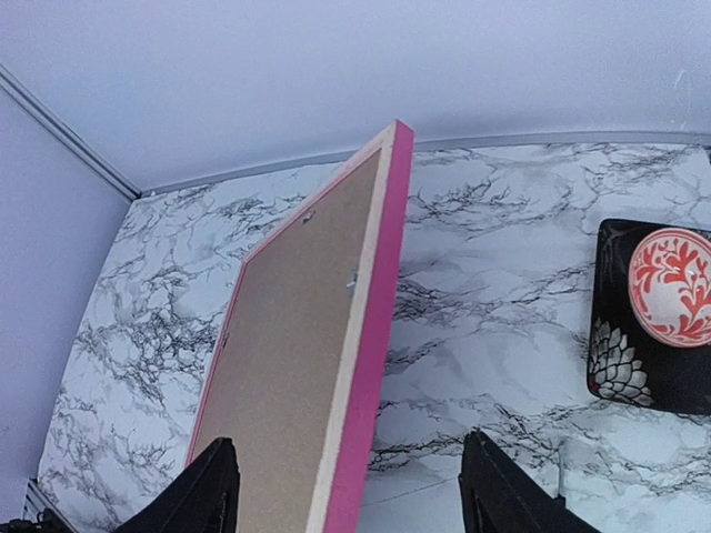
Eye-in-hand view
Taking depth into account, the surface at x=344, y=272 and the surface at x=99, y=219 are 81.5cm apart.
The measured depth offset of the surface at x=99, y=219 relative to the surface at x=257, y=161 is 12.2cm.
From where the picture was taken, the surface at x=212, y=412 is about 36.7cm away.
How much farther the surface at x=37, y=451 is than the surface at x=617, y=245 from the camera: 24.3cm.
